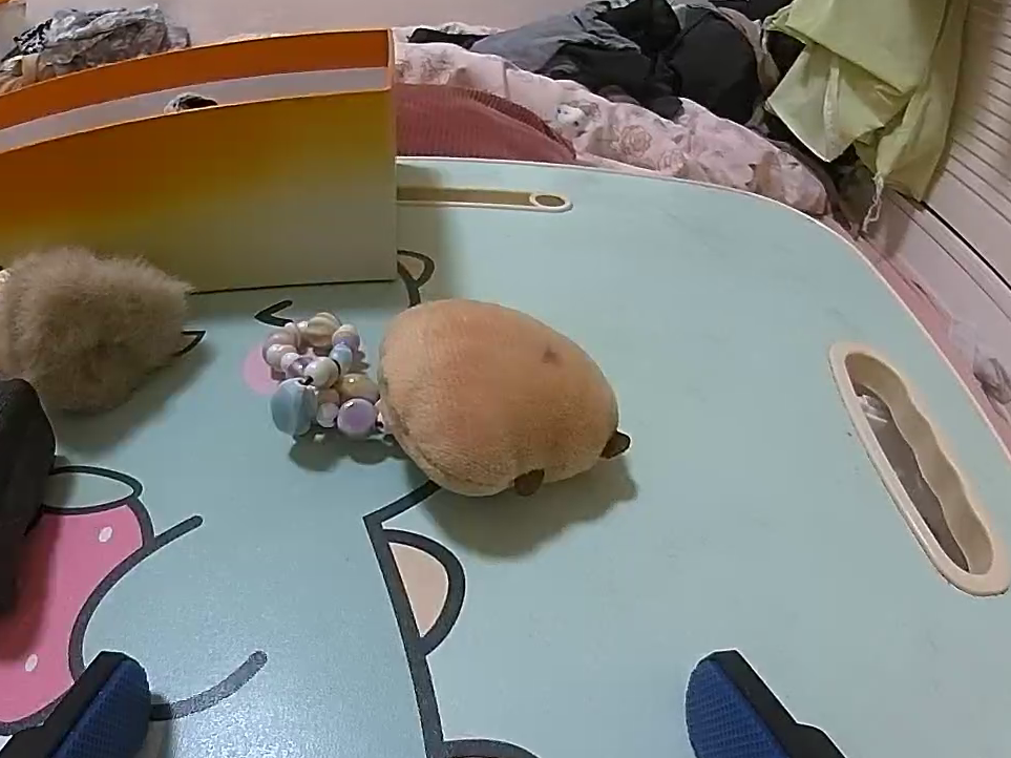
Prompt: To reach the tan rounded plush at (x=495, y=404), which is stationary, would the lime garment at (x=849, y=101) move closer to the camera or farther from the camera?
[A] farther
[B] closer
Response: B

Prompt: With the lime garment at (x=849, y=101) as the reference, is the brown fur ball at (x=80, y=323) to its left or right in the image?
[A] right
[B] left
Response: B

Prompt: If you start at the lime garment at (x=849, y=101) and move toward the tan rounded plush in the picture, do you go down or up?
[A] up
[B] down
Response: B

